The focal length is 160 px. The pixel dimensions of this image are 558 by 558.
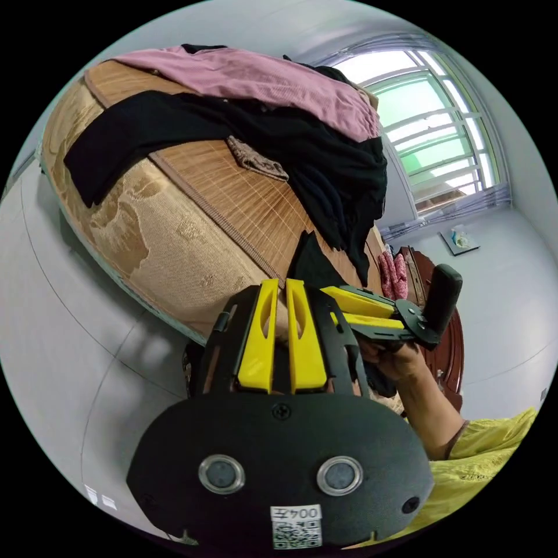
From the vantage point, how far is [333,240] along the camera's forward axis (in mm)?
426

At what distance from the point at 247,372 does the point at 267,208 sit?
28.1 centimetres

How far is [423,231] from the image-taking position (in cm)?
199.1

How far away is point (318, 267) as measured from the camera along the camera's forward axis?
1.102 feet

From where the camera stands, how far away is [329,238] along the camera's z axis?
42.1cm

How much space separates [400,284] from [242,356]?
1119 mm

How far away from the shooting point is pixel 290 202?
0.351 metres

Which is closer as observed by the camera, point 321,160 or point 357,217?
point 321,160

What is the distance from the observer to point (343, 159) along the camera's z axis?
0.341m

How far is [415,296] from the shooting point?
1.423 meters

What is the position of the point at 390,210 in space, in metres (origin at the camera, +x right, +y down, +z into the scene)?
(1.680, -1.127, 2.030)

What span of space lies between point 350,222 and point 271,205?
325 millimetres

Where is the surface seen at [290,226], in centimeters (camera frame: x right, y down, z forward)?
(2.1, -11.5, 32.1)

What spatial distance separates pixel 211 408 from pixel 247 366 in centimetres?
2.4

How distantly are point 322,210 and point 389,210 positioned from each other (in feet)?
8.009

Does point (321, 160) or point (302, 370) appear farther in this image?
point (321, 160)

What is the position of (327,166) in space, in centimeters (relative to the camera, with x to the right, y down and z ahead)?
(11.9, -29.7, 34.4)

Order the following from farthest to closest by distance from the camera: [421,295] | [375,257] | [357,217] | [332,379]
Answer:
[421,295]
[375,257]
[357,217]
[332,379]

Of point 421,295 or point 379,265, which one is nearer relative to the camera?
point 379,265

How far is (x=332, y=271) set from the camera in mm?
380

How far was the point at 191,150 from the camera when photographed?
18.3 cm

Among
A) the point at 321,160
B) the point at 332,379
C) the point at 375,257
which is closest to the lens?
the point at 332,379

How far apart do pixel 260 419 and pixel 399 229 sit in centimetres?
299.5
